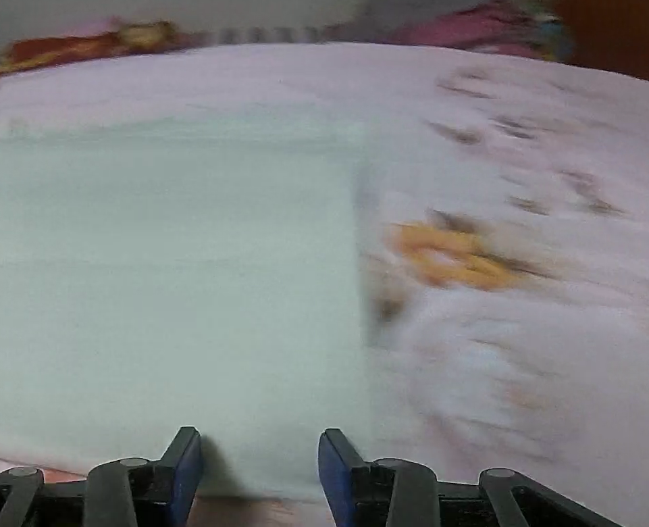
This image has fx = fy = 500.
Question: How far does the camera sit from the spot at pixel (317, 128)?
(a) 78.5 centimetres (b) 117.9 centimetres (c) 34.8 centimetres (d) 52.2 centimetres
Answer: c

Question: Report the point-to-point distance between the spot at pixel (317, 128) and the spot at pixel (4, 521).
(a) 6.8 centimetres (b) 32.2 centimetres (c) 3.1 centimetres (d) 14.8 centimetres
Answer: b

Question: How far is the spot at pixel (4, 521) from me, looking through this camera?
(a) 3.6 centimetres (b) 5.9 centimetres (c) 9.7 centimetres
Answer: b

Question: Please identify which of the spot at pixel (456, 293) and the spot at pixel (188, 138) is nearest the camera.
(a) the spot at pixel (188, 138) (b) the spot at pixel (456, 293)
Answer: b

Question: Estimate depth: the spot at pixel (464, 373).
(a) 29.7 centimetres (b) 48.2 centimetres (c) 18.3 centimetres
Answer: c

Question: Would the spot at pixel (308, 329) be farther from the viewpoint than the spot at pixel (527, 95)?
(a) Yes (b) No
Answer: b

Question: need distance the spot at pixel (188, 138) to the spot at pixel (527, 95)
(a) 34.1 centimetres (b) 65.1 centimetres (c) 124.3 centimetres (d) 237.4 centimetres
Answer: a

